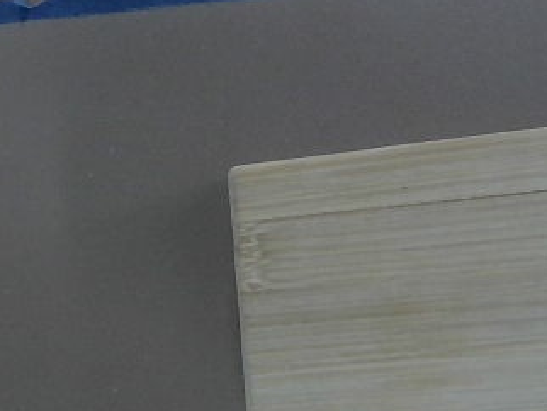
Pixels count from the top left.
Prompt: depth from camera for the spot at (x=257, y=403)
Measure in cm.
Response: 26.1 centimeters.

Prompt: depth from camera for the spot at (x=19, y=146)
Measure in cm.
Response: 30.3 centimeters.

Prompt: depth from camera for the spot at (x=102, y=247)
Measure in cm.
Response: 29.4 centimeters.

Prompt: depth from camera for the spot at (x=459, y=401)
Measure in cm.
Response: 24.7 centimeters.

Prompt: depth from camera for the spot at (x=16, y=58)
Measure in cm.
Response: 30.5 centimeters.

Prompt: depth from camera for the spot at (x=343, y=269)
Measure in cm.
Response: 25.7 centimeters.

